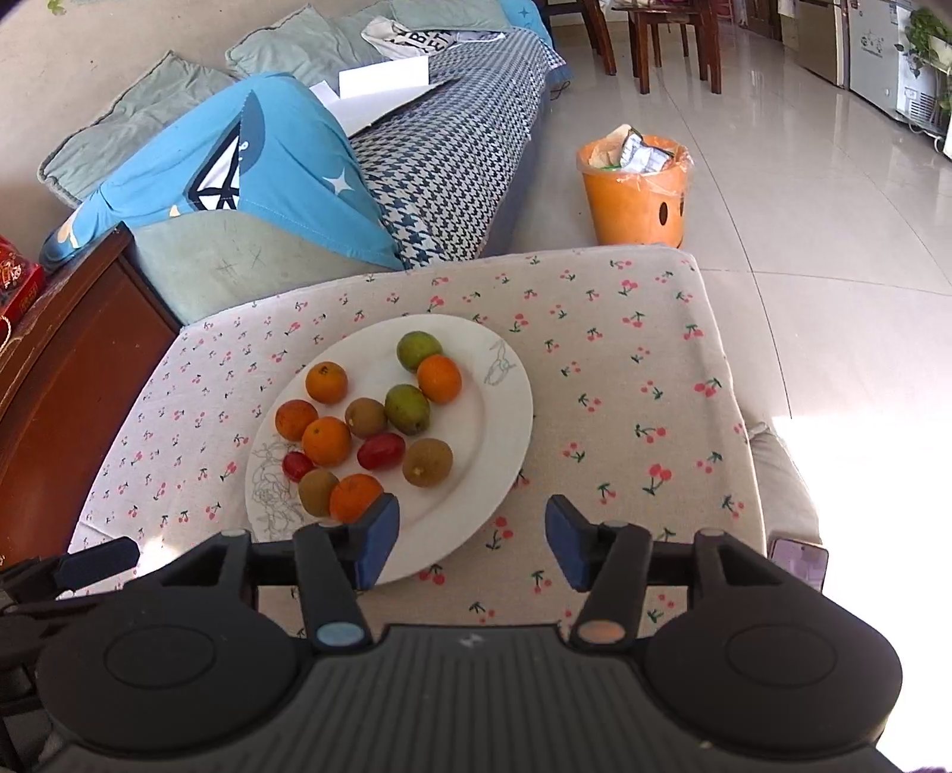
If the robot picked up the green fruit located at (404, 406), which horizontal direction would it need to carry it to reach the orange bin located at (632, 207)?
right
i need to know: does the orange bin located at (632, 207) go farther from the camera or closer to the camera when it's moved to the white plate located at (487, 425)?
closer
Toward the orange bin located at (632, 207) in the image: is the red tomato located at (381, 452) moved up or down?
up
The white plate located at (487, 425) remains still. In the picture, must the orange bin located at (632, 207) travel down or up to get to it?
down
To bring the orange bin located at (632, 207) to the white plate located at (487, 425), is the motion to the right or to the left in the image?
left
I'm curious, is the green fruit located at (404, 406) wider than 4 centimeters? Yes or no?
no
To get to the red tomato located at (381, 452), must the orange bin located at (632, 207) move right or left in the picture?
left
